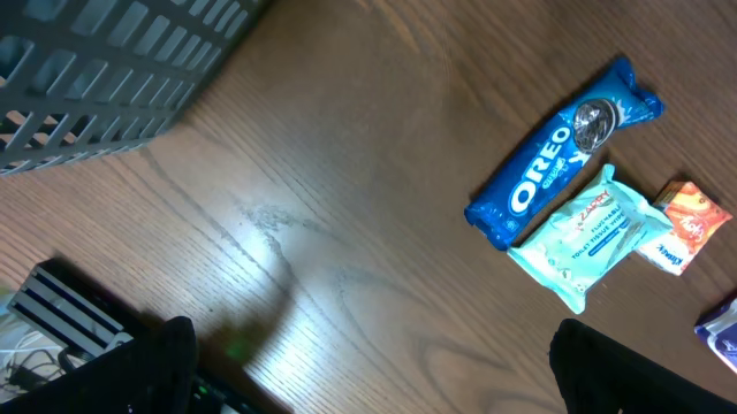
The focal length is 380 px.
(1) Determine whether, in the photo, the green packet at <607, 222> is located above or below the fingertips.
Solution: The green packet at <607, 222> appears above the fingertips in the photo.
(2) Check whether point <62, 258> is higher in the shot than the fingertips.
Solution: Yes.
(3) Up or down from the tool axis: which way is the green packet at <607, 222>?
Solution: In the gripper frame, pointing straight at the green packet at <607, 222> requires the gripper to move down.
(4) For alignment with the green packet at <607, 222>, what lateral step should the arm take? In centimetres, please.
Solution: Measured left/right from the fingertips, the green packet at <607, 222> sits 20.5cm to the right.
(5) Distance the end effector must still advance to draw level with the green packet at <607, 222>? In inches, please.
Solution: The along-axis distance from the fingertips to the green packet at <607, 222> works out to 8.4in.
